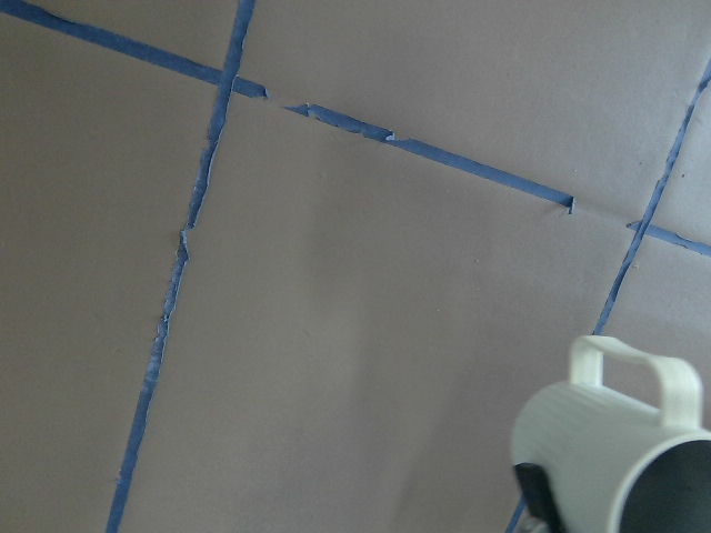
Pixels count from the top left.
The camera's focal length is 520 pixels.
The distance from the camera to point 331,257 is 15.8 inches.
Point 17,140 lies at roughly 12.4 inches from the camera.
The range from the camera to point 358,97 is 14.6 inches.
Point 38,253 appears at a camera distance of 13.3 inches.
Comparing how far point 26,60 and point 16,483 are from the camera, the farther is point 16,483.
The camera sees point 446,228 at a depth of 16.7 inches.
